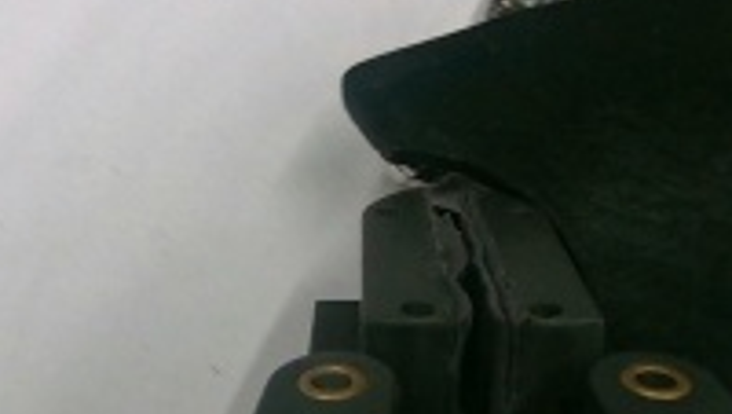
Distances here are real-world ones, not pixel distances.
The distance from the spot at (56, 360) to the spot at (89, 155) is 3.3 cm.
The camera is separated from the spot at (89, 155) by 12.4 cm.
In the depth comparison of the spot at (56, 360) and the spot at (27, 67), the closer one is the spot at (56, 360).
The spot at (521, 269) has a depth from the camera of 8.3 cm.
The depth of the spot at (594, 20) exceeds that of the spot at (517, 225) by 2.8 cm.
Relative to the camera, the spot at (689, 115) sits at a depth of 11.4 cm.
